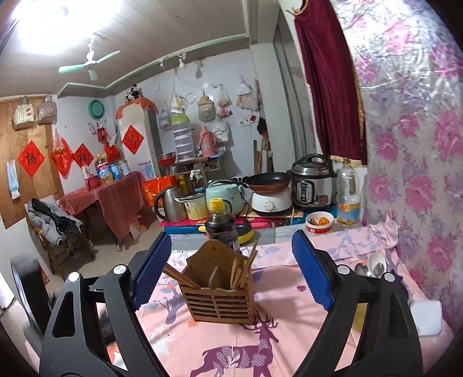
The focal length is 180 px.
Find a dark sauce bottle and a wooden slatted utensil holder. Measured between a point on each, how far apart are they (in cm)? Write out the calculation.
Dark sauce bottle: pixel (220, 229), depth ≈ 38.9 cm
Wooden slatted utensil holder: pixel (218, 293), depth ≈ 30.2 cm
Offset across the image ≈ 11.2 cm
Depth offset = 38.9 - 30.2 = 8.7 cm
Straight-line distance = √(offset across the image² + depth offset²) = √(11.2² + 8.7²) = 14.2 cm
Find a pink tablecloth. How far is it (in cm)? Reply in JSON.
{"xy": [289, 333], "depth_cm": 25.0}
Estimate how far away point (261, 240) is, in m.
0.71
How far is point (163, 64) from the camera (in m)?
1.92
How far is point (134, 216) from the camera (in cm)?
190.0
